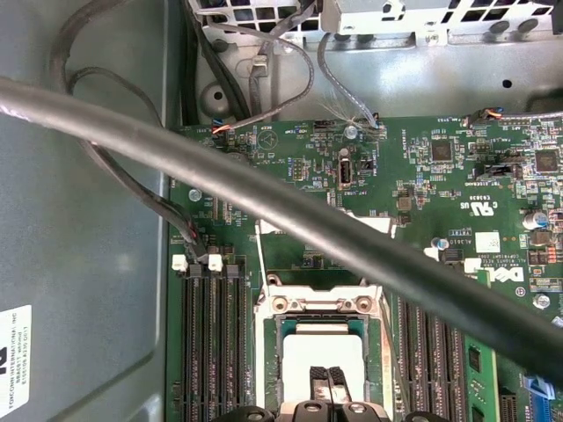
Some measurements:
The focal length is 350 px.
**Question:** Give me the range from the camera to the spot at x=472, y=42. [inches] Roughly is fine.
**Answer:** 9 in

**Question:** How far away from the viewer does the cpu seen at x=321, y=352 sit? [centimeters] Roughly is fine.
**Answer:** 19 cm

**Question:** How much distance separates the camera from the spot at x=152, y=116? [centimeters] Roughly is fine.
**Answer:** 19 cm

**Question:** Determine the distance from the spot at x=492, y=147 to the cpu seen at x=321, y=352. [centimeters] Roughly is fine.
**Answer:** 15 cm

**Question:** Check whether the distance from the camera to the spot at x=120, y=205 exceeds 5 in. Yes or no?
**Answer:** yes

